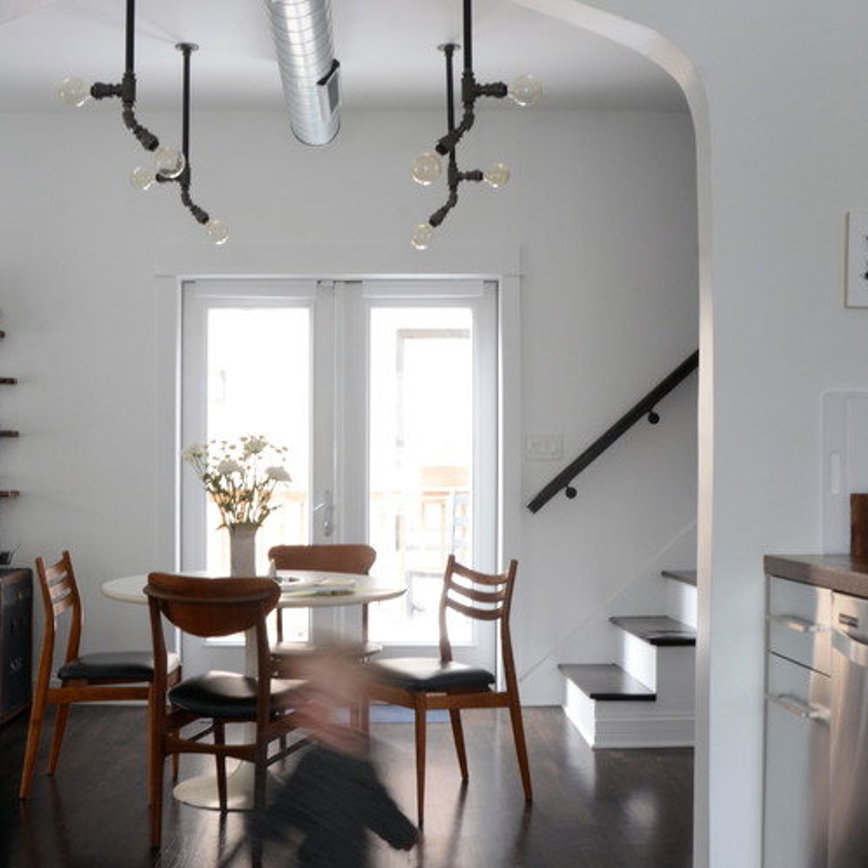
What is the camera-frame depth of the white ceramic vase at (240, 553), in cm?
479.3
